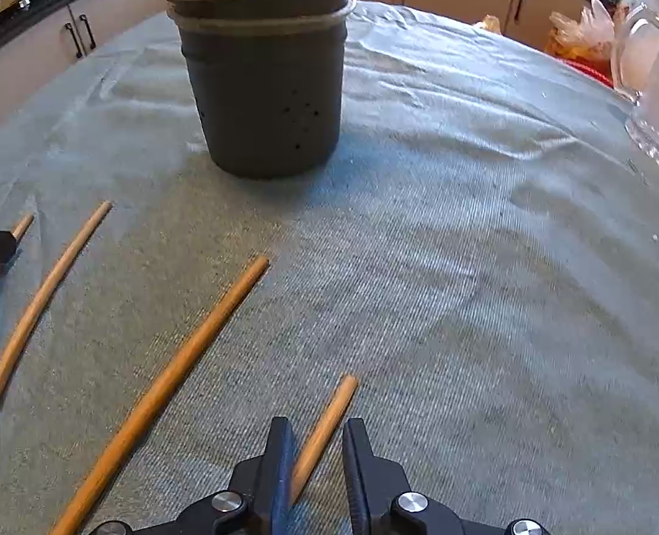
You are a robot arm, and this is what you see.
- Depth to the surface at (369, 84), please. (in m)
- About 0.253 meters.
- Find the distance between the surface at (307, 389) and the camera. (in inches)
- About 5.1 inches.
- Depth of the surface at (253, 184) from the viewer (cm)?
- About 18.9 centimeters.
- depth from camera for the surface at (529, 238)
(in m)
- About 0.175 meters.
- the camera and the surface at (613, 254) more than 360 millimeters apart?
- No.
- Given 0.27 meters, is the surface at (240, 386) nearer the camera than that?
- Yes.
